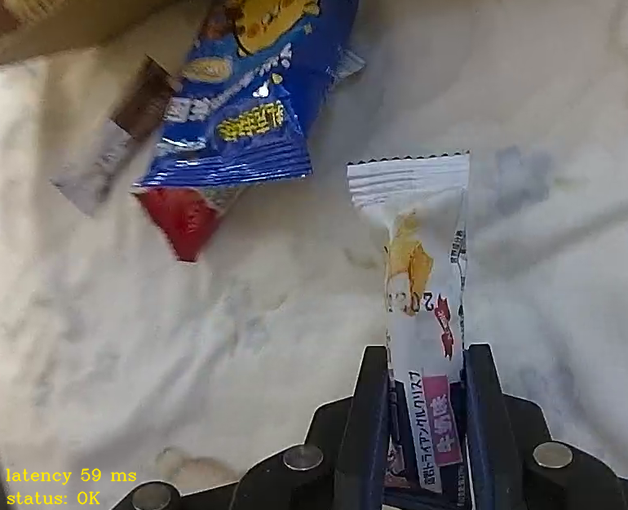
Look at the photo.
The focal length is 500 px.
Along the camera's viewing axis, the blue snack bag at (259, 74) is 5.8 inches out.
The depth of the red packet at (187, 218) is 7.6 inches.
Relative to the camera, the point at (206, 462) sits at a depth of 7.5 inches.
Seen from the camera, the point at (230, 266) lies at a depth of 7.6 inches.
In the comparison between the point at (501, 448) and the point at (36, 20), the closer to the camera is the point at (501, 448).
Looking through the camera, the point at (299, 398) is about 6.8 inches away.
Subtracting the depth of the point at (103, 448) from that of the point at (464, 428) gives -4.8 inches.
